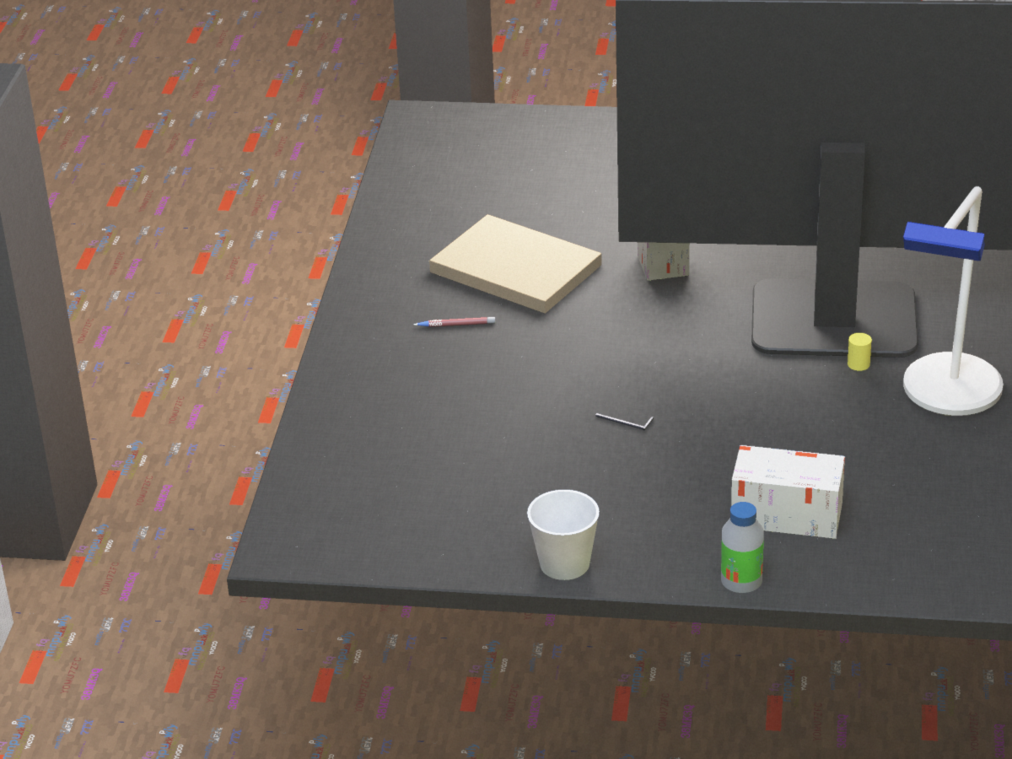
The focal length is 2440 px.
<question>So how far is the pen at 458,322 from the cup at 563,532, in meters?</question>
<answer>0.49 m</answer>
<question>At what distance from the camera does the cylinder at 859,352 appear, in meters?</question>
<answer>3.18 m</answer>
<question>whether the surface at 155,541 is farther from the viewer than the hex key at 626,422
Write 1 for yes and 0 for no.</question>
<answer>1</answer>
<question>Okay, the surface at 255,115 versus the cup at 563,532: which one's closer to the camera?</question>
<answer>the cup at 563,532</answer>
